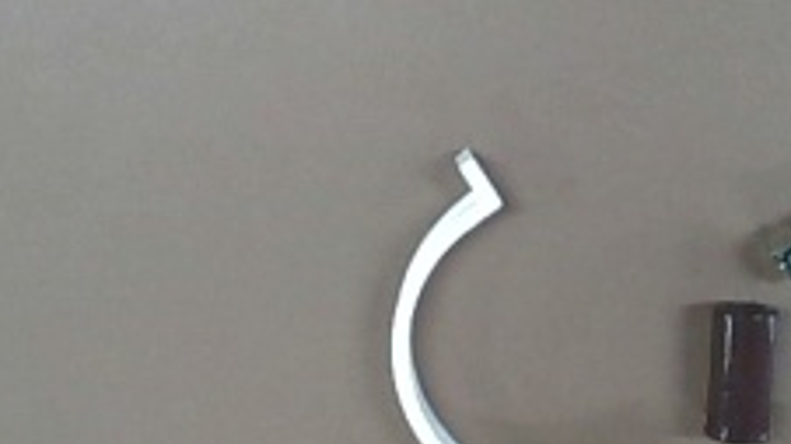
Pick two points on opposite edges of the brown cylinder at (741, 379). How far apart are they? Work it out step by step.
Physical span ≈ 6.4 cm
Opposite edges: (737, 443), (746, 303)
Apparent span = √((746 - 737)² + (443 - 303)²) = 140 px
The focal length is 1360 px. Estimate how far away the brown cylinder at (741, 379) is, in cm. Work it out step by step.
Depth = focal length · physical span / apparent span = 1360 · 6.4 / 140 = 62.2 cm
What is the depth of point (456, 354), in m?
0.636
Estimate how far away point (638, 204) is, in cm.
62.0
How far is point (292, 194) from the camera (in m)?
0.626
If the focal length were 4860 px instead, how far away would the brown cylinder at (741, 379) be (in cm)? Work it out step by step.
Depth = focal length · physical span / apparent span = 4860 · 6.4 / 140 = 222.2 cm
